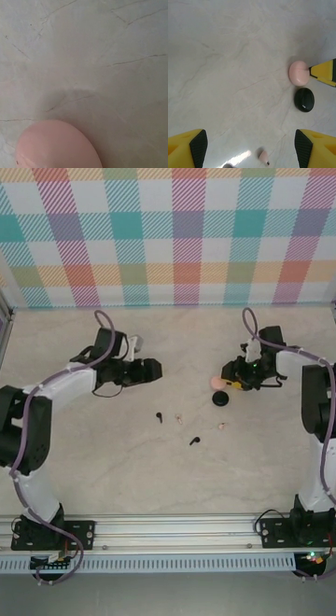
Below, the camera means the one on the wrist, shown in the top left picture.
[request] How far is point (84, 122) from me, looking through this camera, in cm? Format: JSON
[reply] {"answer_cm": 10.7}
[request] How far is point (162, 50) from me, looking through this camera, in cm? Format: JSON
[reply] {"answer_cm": 8.2}
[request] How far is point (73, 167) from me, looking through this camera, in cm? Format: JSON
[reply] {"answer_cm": 9.1}
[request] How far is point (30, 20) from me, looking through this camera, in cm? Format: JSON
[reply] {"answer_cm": 11.8}
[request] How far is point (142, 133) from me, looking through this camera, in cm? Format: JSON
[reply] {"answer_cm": 9.1}
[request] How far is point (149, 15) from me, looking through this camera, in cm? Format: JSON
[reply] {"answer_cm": 8.3}
